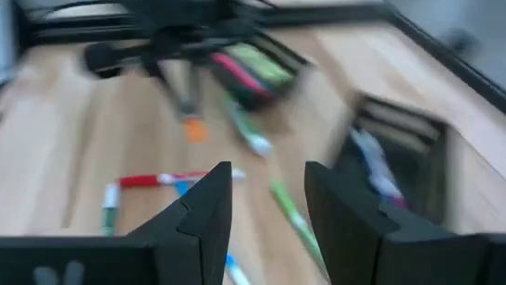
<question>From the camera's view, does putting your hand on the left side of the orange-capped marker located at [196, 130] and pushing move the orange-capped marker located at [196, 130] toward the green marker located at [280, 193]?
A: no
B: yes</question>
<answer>B</answer>
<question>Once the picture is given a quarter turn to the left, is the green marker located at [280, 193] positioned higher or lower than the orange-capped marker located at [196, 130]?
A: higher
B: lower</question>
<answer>A</answer>
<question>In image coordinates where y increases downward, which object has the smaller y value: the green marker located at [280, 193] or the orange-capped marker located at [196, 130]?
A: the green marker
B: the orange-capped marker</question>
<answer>B</answer>
